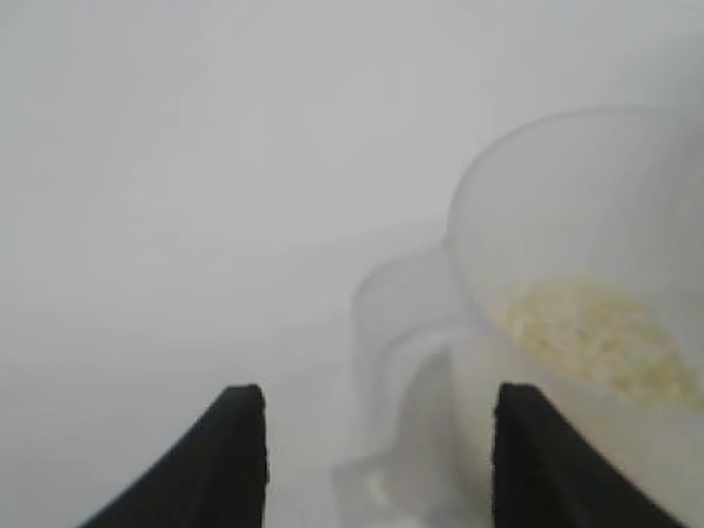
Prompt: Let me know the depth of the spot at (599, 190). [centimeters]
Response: 26.0 centimeters

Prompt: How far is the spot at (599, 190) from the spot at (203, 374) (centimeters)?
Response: 13.6 centimeters

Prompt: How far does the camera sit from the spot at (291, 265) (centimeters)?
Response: 24.1 centimeters

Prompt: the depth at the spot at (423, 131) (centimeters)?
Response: 28.3 centimeters

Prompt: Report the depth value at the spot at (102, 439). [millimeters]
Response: 203 millimeters

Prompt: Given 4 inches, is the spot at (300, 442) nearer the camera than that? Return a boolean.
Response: False

